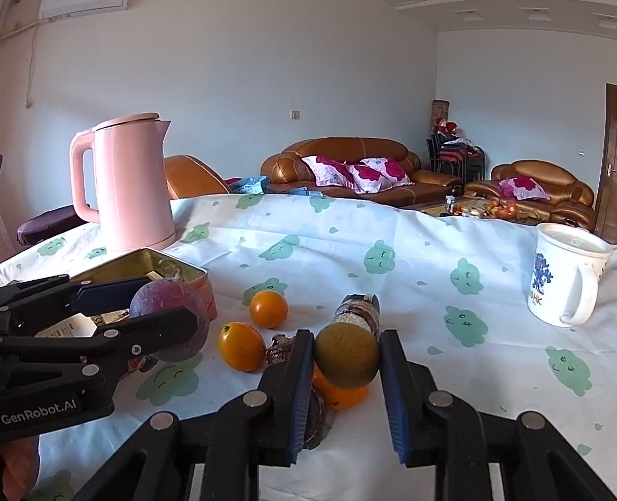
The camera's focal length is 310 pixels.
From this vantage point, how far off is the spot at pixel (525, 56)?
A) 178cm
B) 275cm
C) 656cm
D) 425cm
B) 275cm
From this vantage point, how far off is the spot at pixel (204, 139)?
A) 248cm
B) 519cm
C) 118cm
A) 248cm
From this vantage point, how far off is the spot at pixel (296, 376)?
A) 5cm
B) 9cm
B) 9cm
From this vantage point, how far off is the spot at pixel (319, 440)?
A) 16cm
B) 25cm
A) 16cm
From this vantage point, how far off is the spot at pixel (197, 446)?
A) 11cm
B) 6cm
B) 6cm
